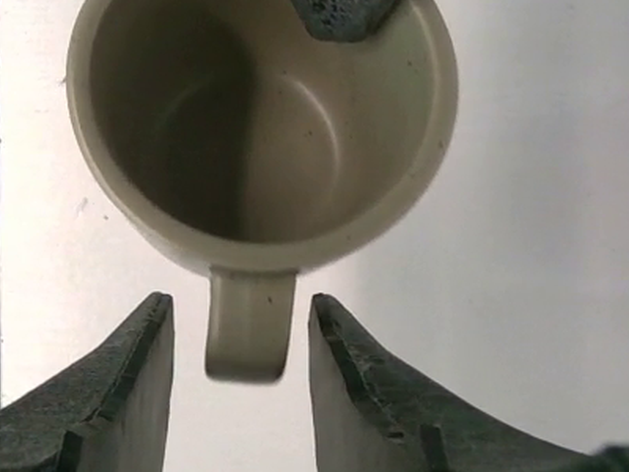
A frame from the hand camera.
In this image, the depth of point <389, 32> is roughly thirteen centimetres.
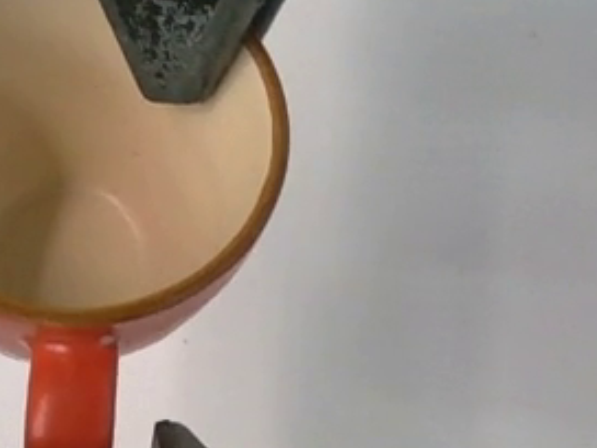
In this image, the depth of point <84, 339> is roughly thirteen centimetres.
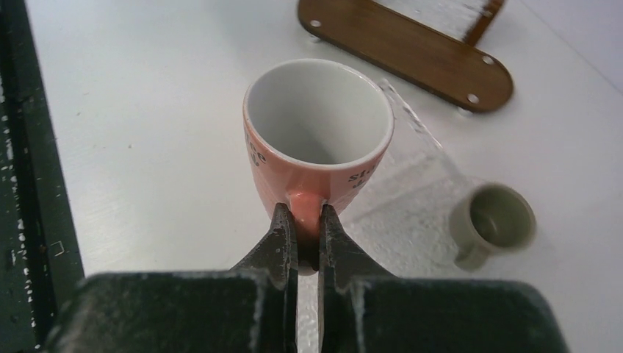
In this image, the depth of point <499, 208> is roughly thirty-one centimetres.
